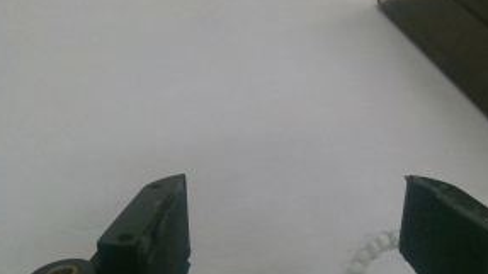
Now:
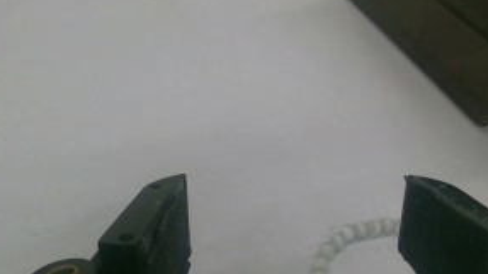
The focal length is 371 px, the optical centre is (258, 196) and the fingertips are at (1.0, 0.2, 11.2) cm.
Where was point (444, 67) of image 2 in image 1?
[478, 81]
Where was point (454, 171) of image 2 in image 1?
[486, 184]
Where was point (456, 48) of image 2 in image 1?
out of view
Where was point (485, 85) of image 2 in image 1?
out of view
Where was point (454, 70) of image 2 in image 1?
out of view
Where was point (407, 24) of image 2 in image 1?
[441, 38]
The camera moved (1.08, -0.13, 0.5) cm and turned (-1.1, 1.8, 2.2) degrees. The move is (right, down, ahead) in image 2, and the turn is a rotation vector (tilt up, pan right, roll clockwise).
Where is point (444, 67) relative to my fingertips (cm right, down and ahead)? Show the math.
In image 1: (478, 81)
Lens distortion: small
Without the rotation = (478, 81) rotated by (1.1, -1.8, -2.2) degrees = (459, 67)
Disparity in x = 459 − 444 = 15 px
Pixels from centre = 459 − 258 = 201 px
Depth = (focal length × move right − pixels from centre × move ahead) ÷ disparity = (371 × 1.08 − 201 × 0.5) ÷ 15 = (400.68 − 100.5) ÷ 15 = 300.18 ÷ 15 = 20.0 cm
Right of the camera ≈ 10.1 cm
Down from the camera ≈ -7.1 cm
Offset = (right, down, depth) − fingertips = (10.1, -7.1, 20.0) − (1.0, 0.2, 11.2) = (9.1, -7.3, 8.8) cm
Is that point where the fingertips would close? no
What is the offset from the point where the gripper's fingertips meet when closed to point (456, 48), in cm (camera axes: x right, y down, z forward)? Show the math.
In image 1: out of view, so can't triangulate
Depth ≈ 18.2 cm
Right of the camera = (x − centre x) × depth ÷ focal length = (456 − 258) × 18.2 ÷ 371 = 9.7 cm
Down from the camera = (y − centre y) × depth ÷ focal length = (48 − 196) × 18.2 ÷ 371 = -7.3 cm
Offset = (right, down, depth) − fingertips = (9.7, -7.3, 18.2) − (1.0, 0.2, 11.2) = (8.7, -7.5, 7.0) cm
Is that point where the fingertips would close? no
